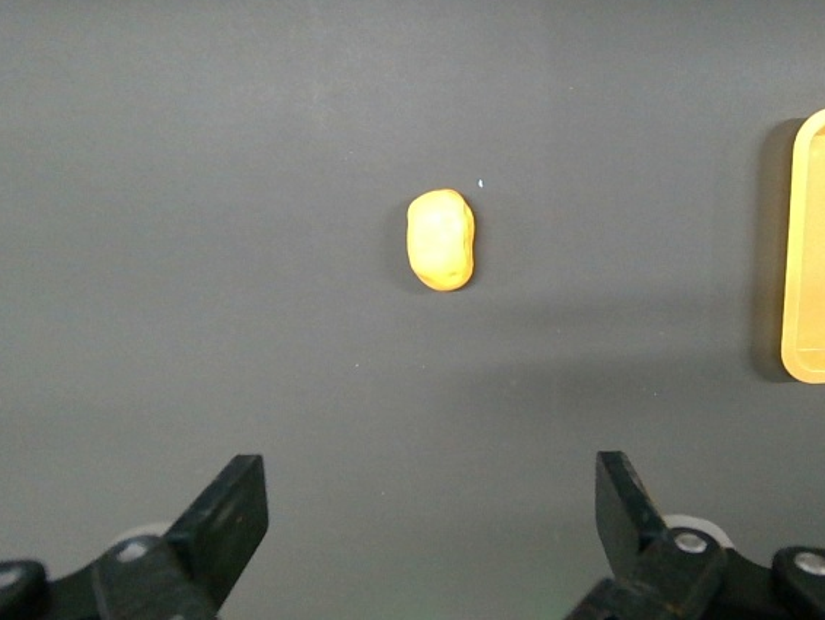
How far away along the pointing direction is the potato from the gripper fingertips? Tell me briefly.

Something like 343 mm.

